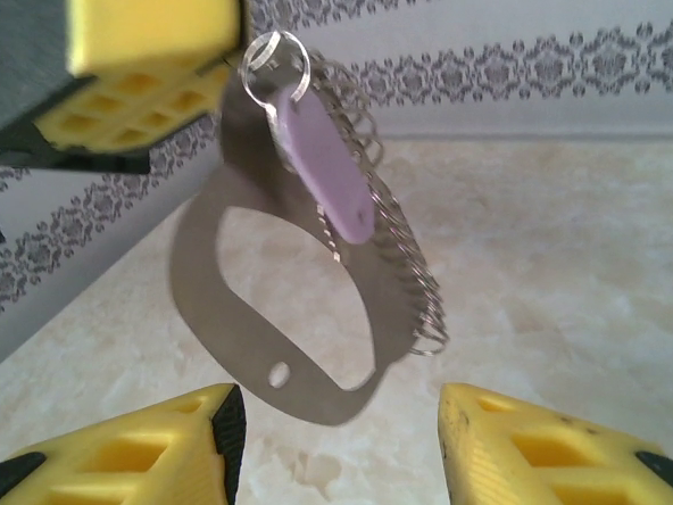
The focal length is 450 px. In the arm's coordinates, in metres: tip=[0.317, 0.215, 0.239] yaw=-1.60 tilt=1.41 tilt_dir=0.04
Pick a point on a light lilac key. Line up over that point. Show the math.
Light lilac key: at (308, 135)
Spot straight below the gripper: below the picture
Offset right in the picture ≈ 0.009 m
Offset up in the picture ≈ 0.045 m
Picture right, in the arm's axes = (cos(yaw), sin(yaw)) = (cos(-1.60), sin(-1.60)) = (-0.029, -1.000)
Picture up, in the arm's axes = (-sin(yaw), cos(yaw)) = (1.000, -0.029)
Move = offset right × picture right + offset up × picture up = 0.009 × (-0.029, -1.000) + 0.045 × (1.000, -0.029) = (0.045, -0.010) m
Target = tip + move = (0.317, 0.215) + (0.045, -0.010) = (0.362, 0.205) m
Length of the move = √(0.045² + (-0.010)²) = 0.046 m
Lined up before the move (within 0.02 m)? 0.046 ≥ 0.02, so no
